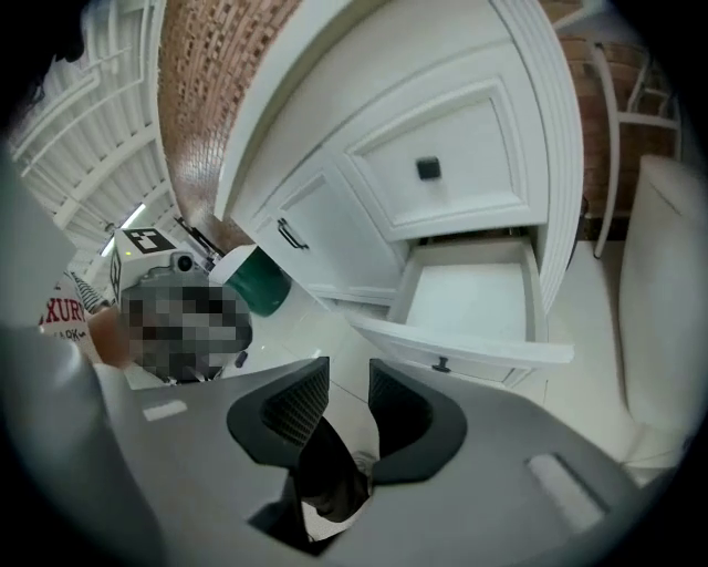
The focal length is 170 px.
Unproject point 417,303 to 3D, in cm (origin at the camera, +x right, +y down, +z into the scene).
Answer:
(14.8, 5.8, 37.4)

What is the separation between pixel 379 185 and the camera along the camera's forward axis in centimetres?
26.5

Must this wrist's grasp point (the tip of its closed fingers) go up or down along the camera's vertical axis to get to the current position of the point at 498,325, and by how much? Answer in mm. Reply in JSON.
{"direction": "down", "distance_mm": 33}

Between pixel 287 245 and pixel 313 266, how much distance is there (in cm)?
13.1

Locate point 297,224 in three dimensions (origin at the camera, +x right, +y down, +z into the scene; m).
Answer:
(-0.170, -0.163, 0.470)

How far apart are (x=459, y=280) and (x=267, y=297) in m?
1.466

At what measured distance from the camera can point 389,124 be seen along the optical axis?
0.176 metres

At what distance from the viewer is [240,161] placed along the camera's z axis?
0.949 feet

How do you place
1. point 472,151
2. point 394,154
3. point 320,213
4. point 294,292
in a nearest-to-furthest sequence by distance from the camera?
1. point 472,151
2. point 394,154
3. point 320,213
4. point 294,292

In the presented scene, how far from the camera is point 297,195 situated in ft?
1.218

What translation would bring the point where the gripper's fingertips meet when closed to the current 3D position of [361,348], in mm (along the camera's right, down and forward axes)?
(39, 271, 642)

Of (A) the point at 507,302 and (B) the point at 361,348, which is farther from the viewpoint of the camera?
(B) the point at 361,348

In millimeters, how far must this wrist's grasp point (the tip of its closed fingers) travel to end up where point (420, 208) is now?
266

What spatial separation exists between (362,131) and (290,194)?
0.815ft

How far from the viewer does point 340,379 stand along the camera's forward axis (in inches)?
27.54

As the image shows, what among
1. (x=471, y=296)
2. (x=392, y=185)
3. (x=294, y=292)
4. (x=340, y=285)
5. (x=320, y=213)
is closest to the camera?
(x=392, y=185)

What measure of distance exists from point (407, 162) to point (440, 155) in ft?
0.162

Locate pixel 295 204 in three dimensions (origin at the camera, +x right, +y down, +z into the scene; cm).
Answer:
(-15.2, -19.4, 40.1)

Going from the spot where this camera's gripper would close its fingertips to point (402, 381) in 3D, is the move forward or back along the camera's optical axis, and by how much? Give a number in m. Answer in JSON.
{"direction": "back", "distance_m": 0.032}

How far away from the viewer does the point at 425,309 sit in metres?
0.356

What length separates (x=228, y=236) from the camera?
7.513 feet

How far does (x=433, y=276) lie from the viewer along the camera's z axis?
38.8 centimetres

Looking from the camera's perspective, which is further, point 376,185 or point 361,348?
point 361,348

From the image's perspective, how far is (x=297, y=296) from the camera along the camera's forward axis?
1.434 m

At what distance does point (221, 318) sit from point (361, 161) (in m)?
0.282

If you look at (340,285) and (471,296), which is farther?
(340,285)

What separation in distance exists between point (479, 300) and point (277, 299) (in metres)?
1.526
